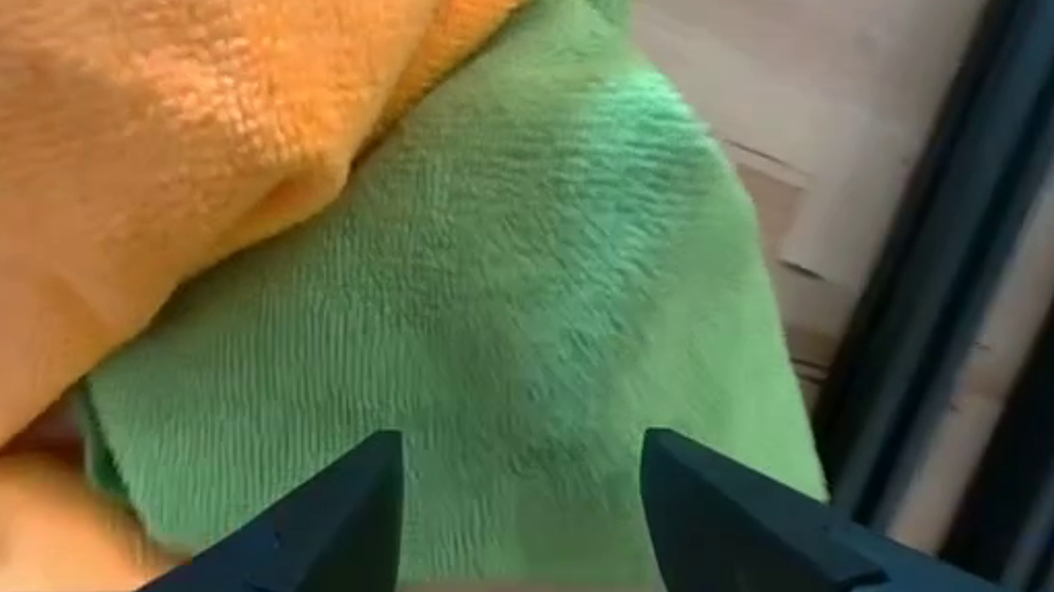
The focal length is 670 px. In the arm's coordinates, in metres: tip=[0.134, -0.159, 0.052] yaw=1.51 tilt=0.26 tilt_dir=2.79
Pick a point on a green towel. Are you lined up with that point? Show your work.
Green towel: at (477, 324)
Where the gripper would land: (528, 451)
Error right in the picture ~ -0.009 m
Error up in the picture ~ 0.021 m
Picture right, in the arm's axes = (cos(yaw), sin(yaw)) = (cos(1.51), sin(1.51)) = (0.061, 0.998)
Picture up, in the arm's axes = (-sin(yaw), cos(yaw)) = (-0.998, 0.061)
Move = error right * picture right + error up * picture up = -0.009 * (0.061, 0.998) + 0.021 * (-0.998, 0.061) = (-0.022, -0.008) m
Target = tip + move = (0.134, -0.159) + (-0.022, -0.008) = (0.112, -0.167) m
Length of the move = sqrt((-0.022)**2 + (-0.008)**2) = 0.023 m
Lined up (within 0.02 m)? 0.023 >= 0.02, so no
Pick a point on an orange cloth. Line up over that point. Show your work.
Orange cloth: at (64, 157)
Where the gripper would land: (528, 451)
Error right in the picture ~ -0.068 m
Error up in the picture ~ 0.046 m
Picture right, in the arm's axes = (cos(yaw), sin(yaw)) = (cos(1.51), sin(1.51)) = (0.061, 0.998)
Picture up, in the arm's axes = (-sin(yaw), cos(yaw)) = (-0.998, 0.061)
Move = error right * picture right + error up * picture up = -0.068 * (0.061, 0.998) + 0.046 * (-0.998, 0.061) = (-0.050, -0.065) m
Target = tip + move = (0.134, -0.159) + (-0.050, -0.065) = (0.084, -0.224) m
Length of the move = sqrt((-0.050)**2 + (-0.065)**2) = 0.082 m
Lined up already (within 0.02 m)? 0.082 >= 0.02, so no
